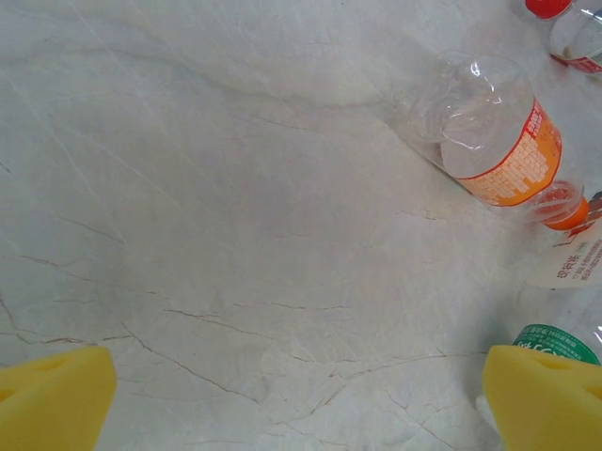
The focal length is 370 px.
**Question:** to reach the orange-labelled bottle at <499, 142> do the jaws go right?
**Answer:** yes

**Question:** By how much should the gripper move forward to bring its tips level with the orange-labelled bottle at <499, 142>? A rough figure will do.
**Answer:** about 12 cm

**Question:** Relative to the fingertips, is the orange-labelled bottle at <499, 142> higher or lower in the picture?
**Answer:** higher

